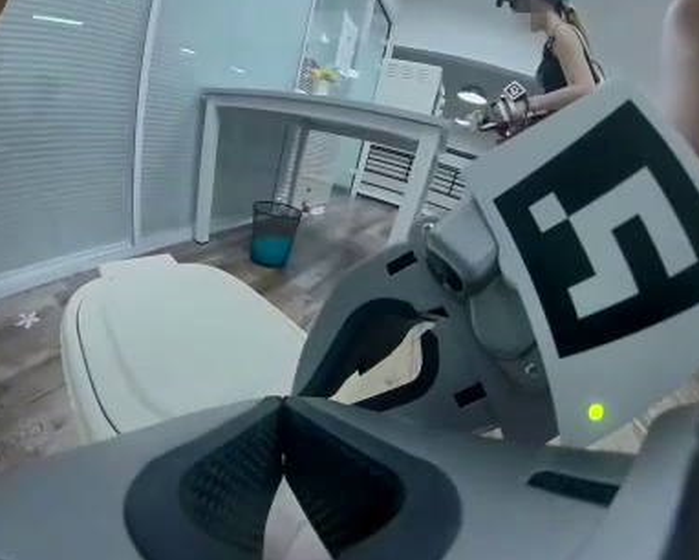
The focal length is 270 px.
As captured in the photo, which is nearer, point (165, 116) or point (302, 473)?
point (302, 473)

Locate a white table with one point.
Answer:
[319,119]

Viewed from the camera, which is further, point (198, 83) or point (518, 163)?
point (198, 83)

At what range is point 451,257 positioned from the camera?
0.091 metres

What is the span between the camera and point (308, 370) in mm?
151

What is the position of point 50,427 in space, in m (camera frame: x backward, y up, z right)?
(-0.326, -0.327, -0.593)

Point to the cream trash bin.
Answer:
[176,339]

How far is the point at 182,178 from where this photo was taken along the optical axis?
1068 millimetres

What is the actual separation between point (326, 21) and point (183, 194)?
167.8 centimetres

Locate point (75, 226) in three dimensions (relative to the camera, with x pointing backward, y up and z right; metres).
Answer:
(-0.677, 0.192, -0.965)

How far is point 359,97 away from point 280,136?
1.614 m

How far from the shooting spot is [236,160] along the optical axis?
134.7 centimetres

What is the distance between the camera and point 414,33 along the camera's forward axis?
9.703 feet

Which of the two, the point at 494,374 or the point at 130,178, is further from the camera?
the point at 130,178

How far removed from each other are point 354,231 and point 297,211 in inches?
36.35

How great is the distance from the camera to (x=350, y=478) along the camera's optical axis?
3.01 inches

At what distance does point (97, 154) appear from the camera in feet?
2.158

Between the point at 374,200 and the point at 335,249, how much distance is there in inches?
94.56

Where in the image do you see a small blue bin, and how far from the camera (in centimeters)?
[275, 233], 124.1 centimeters

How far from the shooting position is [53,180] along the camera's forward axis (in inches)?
21.31
